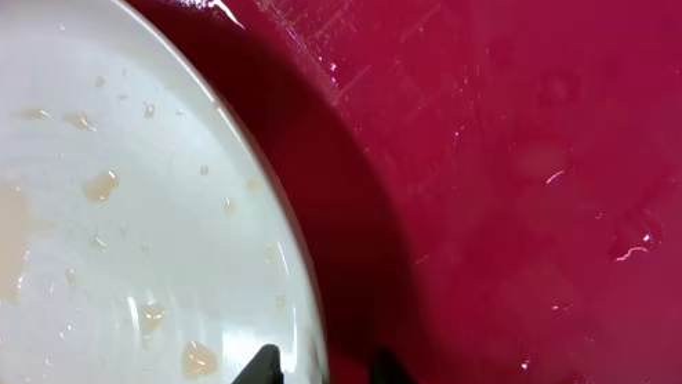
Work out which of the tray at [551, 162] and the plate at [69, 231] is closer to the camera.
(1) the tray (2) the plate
1
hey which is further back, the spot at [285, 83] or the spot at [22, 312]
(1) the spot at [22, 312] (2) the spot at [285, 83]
1
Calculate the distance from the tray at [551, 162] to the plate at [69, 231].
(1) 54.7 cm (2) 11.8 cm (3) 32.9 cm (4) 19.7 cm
2
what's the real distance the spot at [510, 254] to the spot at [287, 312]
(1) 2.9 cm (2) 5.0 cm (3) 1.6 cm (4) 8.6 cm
2
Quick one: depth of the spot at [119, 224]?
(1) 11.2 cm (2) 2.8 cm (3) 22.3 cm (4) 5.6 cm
1
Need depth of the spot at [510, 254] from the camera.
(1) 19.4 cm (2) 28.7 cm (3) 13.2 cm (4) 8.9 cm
4
